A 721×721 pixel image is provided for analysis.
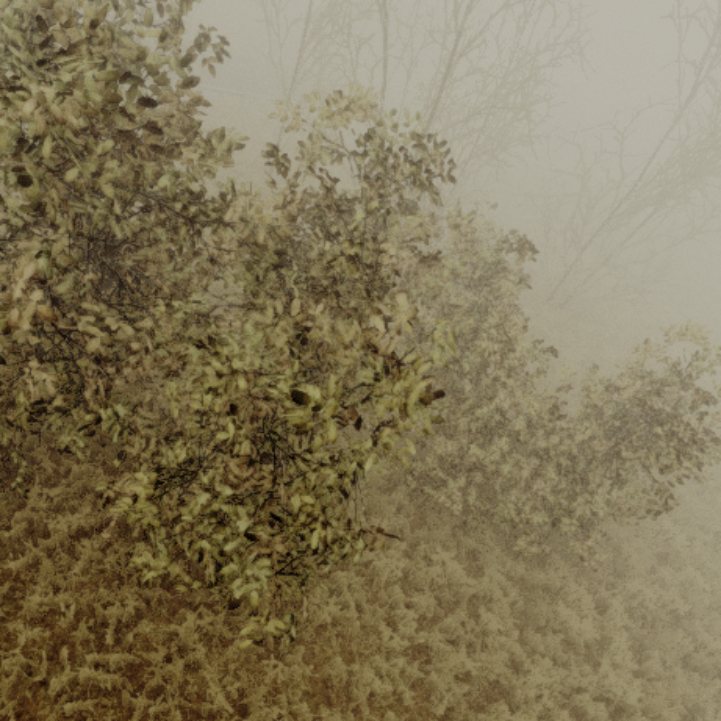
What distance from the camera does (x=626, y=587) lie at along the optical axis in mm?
10384

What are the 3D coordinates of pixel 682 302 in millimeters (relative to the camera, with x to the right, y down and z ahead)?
(14311, -2568, 24082)

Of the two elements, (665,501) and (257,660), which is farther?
(665,501)

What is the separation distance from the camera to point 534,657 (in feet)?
27.0

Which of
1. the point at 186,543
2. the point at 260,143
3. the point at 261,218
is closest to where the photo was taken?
the point at 186,543

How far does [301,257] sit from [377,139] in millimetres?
1710

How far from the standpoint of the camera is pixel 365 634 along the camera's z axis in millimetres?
7864

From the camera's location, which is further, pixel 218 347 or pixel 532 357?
pixel 532 357

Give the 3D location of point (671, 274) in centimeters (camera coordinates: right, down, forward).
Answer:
(1518, -421, 2644)

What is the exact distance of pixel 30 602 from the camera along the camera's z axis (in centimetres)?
605

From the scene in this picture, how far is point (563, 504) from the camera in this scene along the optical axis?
850 centimetres

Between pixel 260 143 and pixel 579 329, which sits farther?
pixel 260 143

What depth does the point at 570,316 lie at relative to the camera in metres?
17.9

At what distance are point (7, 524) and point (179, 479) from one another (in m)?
3.07

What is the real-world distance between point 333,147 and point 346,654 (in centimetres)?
729

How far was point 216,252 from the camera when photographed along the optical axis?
17.8 feet

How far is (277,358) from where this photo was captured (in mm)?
4912

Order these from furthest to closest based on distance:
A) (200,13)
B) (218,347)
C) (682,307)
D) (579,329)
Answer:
1. (200,13)
2. (682,307)
3. (579,329)
4. (218,347)

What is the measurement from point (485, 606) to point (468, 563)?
0.78 metres

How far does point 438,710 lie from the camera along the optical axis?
7258 mm

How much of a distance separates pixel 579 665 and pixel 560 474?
3.35m

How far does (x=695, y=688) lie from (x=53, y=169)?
12163 millimetres
